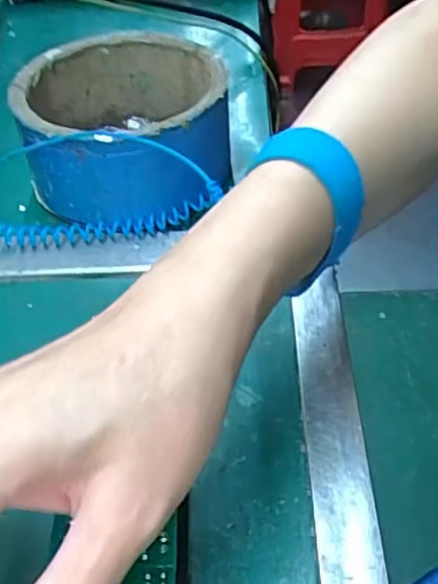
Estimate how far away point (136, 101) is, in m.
0.344
